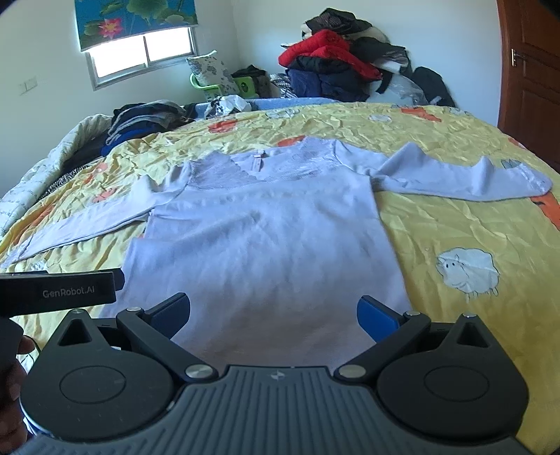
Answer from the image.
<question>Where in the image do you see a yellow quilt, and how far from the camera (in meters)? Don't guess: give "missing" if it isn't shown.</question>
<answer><455, 238>, 0.233 metres</answer>
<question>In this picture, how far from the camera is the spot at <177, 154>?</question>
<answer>The spot at <177, 154> sits 0.560 metres from the camera.</answer>
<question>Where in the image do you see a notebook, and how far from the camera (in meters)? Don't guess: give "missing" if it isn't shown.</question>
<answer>missing</answer>
